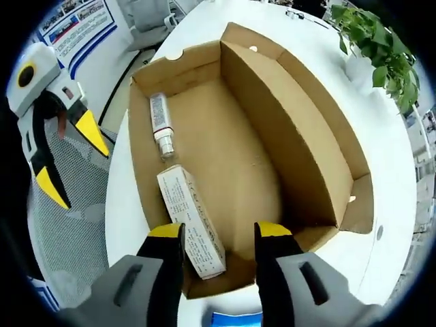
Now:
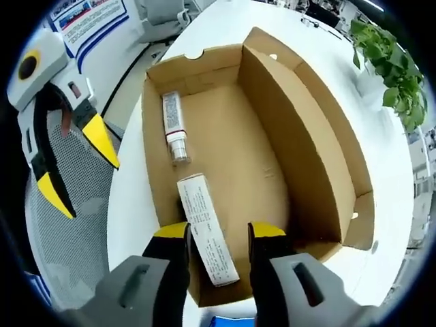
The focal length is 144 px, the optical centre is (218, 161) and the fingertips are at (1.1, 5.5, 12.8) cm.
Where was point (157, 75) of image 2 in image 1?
[142, 79]
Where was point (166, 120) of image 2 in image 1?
[153, 120]
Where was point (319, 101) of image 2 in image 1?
[305, 88]
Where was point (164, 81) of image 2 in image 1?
[149, 83]
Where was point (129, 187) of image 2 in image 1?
[122, 185]
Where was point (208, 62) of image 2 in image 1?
[188, 61]
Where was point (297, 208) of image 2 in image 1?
[289, 195]
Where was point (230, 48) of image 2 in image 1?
[208, 45]
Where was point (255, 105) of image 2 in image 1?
[239, 97]
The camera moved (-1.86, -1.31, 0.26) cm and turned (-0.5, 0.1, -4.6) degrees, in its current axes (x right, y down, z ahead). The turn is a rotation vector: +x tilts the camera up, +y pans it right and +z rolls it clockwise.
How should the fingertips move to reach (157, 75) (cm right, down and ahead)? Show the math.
Same point in image 1: (142, 79)
Lens distortion: too large to triangulate
Depth ≈ 17.1 cm
Right of the camera ≈ -9.1 cm
Down from the camera ≈ -12.6 cm
From the fingertips = (right, down, depth) − fingertips = (-9.1, -12.6, 17.1) − (1.1, 5.5, 12.8) = (-10.2, -18.1, 4.3) cm
If I closed now, would that point be between the fingertips? no
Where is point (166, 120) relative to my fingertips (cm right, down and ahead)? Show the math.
Same point in image 1: (153, 120)
Lens distortion: too large to triangulate
Depth ≈ 19.3 cm
Right of the camera ≈ -7.5 cm
Down from the camera ≈ -5.8 cm
From the fingertips = (right, down, depth) − fingertips = (-7.5, -5.8, 19.3) − (1.1, 5.5, 12.8) = (-8.6, -11.3, 6.5) cm
If I closed now, would that point be between the fingertips? no
